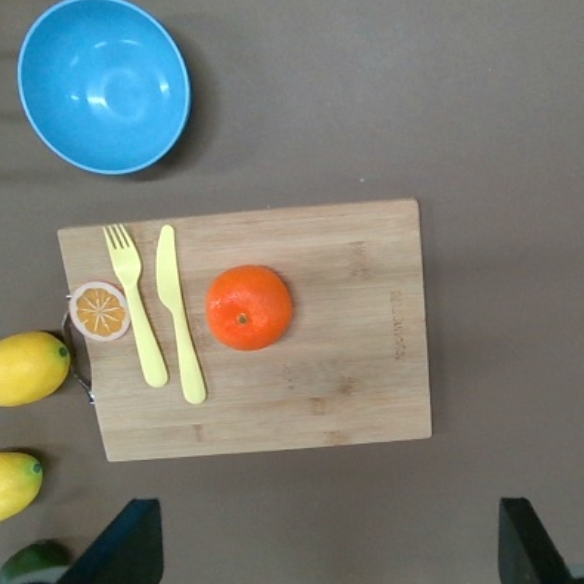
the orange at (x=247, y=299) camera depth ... 0.482 meters
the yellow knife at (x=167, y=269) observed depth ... 0.528 meters
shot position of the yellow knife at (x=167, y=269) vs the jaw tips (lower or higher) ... higher
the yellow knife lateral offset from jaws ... left by 0.176 meters
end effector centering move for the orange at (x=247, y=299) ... left by 0.092 meters, up by 0.030 meters
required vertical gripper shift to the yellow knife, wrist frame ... up by 0.053 meters
